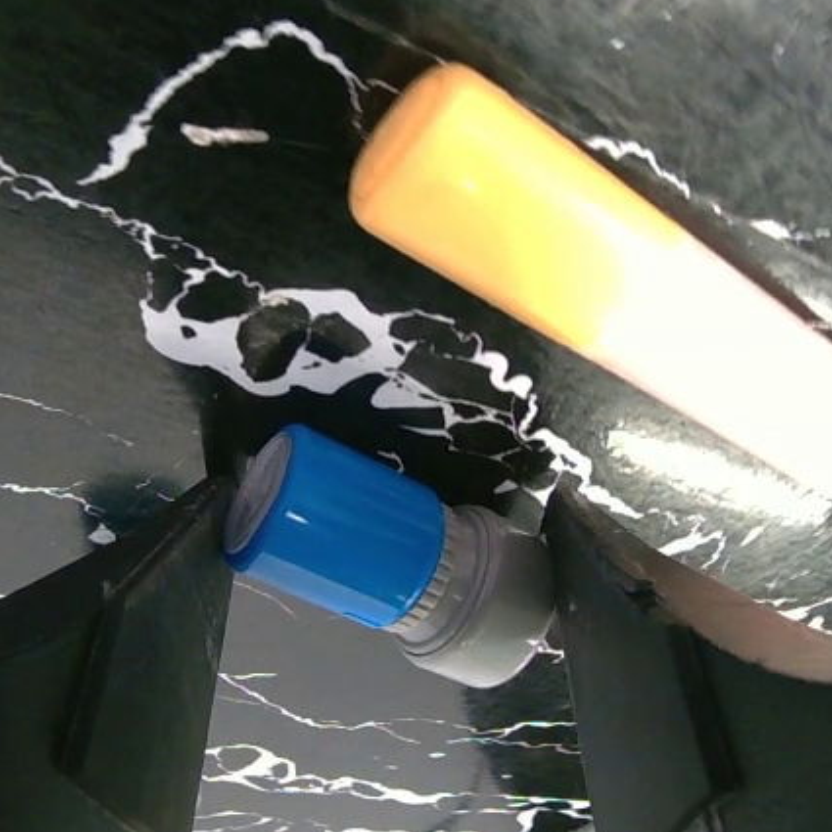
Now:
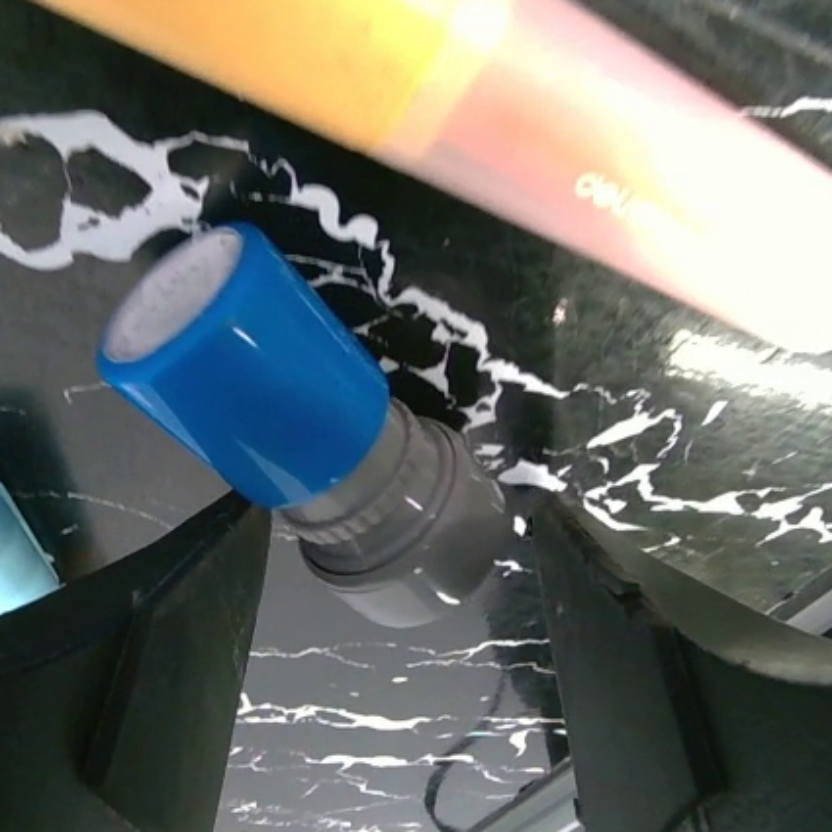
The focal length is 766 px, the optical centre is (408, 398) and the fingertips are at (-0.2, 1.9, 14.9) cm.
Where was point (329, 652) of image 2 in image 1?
[383, 727]
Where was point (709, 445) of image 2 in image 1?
[743, 561]
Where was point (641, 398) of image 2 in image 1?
[697, 522]
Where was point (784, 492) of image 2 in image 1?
[795, 602]
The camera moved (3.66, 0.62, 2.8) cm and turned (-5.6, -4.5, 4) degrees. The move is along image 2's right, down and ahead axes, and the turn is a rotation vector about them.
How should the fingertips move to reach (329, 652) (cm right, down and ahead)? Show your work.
Match in image 1: (383, 727)
Lens distortion: small
With the camera's turn undone = (383, 727) rotated by (5.6, 4.5, -4) degrees = (463, 641)
Disparity in x = 463 - 329 = 134 px
Pixels from centre = 463 - 408 = 55 px
Depth = (focal length * move right - pixels from centre * move ahead) / disparity = (766 * 3.66 - 55 * 2.8) / 134 = (2803.56 - 154) / 134 = 2649.56 / 134 = 19.8 cm
Right of the camera = (x - centre x) * depth / focal length = (329 - 408) * 19.8 / 766 = -2.0 cm
Down from the camera = (y - centre y) * depth / focal length = (652 - 398) * 19.8 / 766 = 6.6 cm
From the fingertips = (right, down, depth) - fingertips = (-2.0, 6.6, 19.8) - (-0.2, 1.9, 14.9) = (-1.8, 4.7, 4.9) cm
Between the fingers? no
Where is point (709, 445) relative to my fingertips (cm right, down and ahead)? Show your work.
Match in image 1: (743, 561)
Lens distortion: small
With the camera's turn undone = (743, 561) rotated by (5.6, 4.5, -4) degrees = (820, 463)
Disparity in x = 820 - 709 = 111 px
Pixels from centre = 820 - 408 = 412 px
Depth = (focal length * move right - pixels from centre * move ahead) / disparity = (766 * 3.66 - 412 * 2.8) / 111 = (2803.56 - 1153.6) / 111 = 1649.96 / 111 = 14.9 cm
Right of the camera = (x - centre x) * depth / focal length = (709 - 408) * 14.9 / 766 = 5.9 cm
Down from the camera = (y - centre y) * depth / focal length = (445 - 398) * 14.9 / 766 = 0.9 cm
From the fingertips = (right, down, depth) - fingertips = (5.9, 0.9, 14.9) - (-0.2, 1.9, 14.9) = (6.1, -1.0, 0.0) cm
Between the fingers? no
